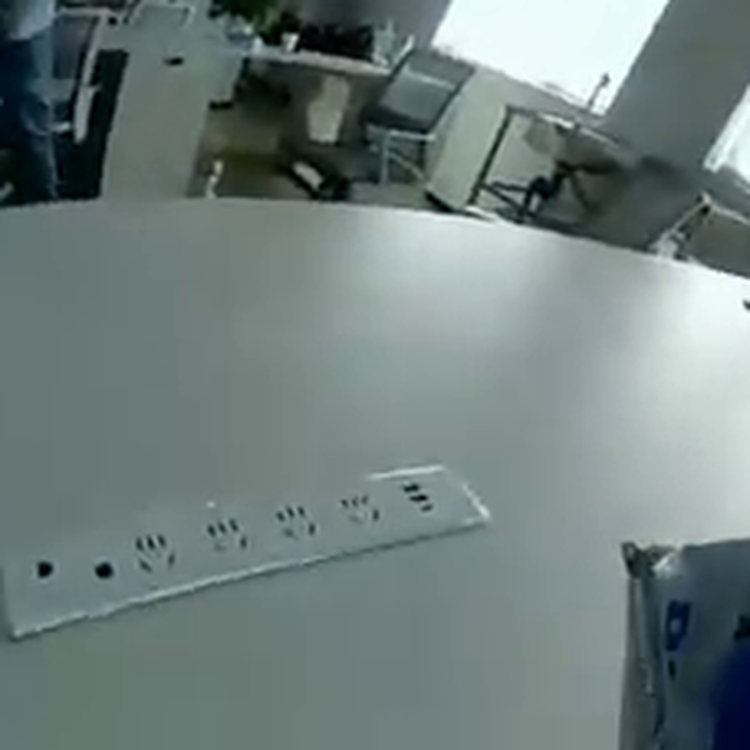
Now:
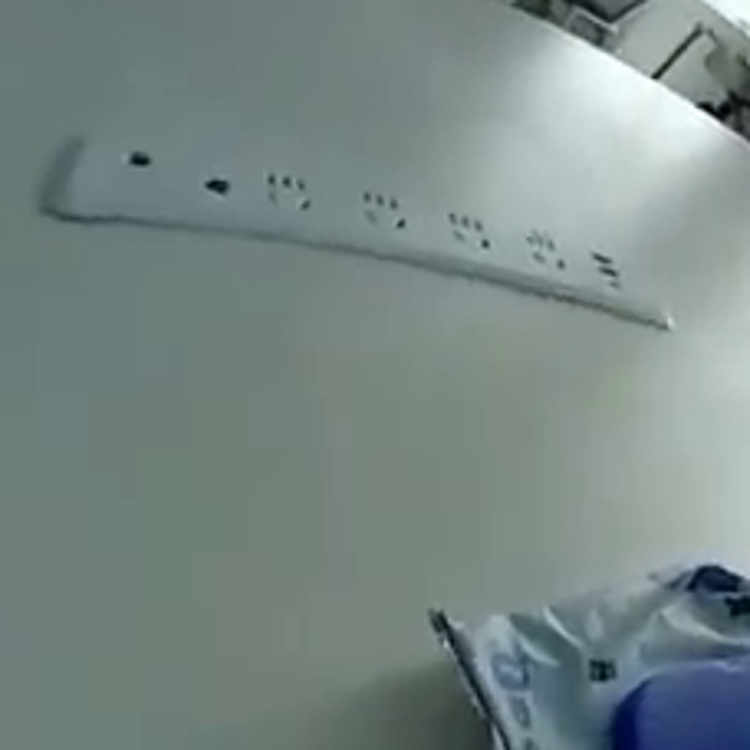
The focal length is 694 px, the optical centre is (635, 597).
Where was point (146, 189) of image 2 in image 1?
[59, 595]
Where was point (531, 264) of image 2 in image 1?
[348, 530]
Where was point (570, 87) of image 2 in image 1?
[370, 284]
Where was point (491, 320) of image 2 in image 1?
[331, 600]
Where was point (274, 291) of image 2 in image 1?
[174, 649]
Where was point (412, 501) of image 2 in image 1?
out of view
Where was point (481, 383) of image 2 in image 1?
[334, 660]
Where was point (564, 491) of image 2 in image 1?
[411, 722]
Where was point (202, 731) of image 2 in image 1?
out of view
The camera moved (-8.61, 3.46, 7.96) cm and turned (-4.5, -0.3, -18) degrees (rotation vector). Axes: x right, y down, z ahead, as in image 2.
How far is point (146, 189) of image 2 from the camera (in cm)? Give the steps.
Match in image 1: (59, 595)
Lens distortion: too large to triangulate
Depth ~ 16.0 cm
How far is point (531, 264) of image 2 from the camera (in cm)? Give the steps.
Match in image 1: (348, 530)
Lens distortion: too large to triangulate
Depth ~ 28.3 cm
